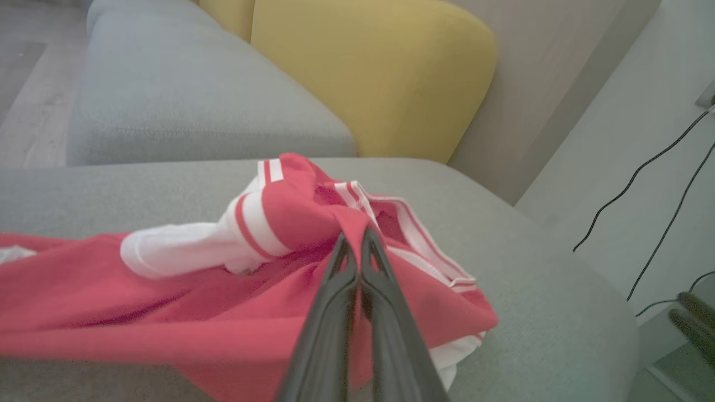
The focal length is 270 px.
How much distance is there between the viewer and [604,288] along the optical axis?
42.0 centimetres

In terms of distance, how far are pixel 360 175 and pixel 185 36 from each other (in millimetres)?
868

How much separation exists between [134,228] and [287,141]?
0.41 m

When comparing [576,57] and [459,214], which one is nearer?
[459,214]

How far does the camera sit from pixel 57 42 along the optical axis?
59.72 inches

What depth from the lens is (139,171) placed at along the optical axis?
11.38 inches

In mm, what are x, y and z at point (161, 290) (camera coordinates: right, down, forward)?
(-116, 53, 157)

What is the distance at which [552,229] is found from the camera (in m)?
0.93

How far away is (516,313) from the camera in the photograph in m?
0.29

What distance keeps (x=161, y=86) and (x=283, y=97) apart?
10.29 inches

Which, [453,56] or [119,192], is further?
[453,56]

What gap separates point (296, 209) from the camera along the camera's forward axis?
0.11 meters

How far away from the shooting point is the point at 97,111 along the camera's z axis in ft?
1.44

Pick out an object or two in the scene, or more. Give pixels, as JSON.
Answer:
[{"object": "garment", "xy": [268, 217]}]

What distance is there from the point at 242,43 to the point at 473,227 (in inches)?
47.08

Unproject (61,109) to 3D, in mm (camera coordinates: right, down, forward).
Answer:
(-1117, -348, 988)

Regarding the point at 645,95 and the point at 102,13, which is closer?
the point at 645,95

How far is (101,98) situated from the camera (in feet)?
1.51
